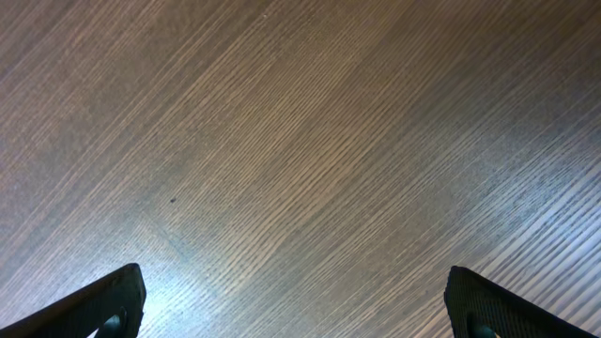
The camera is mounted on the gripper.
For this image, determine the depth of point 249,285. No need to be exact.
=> 24 cm
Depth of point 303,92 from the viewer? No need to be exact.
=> 23 cm
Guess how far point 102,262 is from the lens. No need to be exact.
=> 26 cm
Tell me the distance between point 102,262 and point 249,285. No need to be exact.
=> 13 cm
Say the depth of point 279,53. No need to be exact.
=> 24 cm
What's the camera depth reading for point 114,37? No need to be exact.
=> 25 cm
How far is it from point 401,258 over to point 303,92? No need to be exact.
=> 15 cm
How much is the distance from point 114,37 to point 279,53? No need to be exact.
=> 14 cm
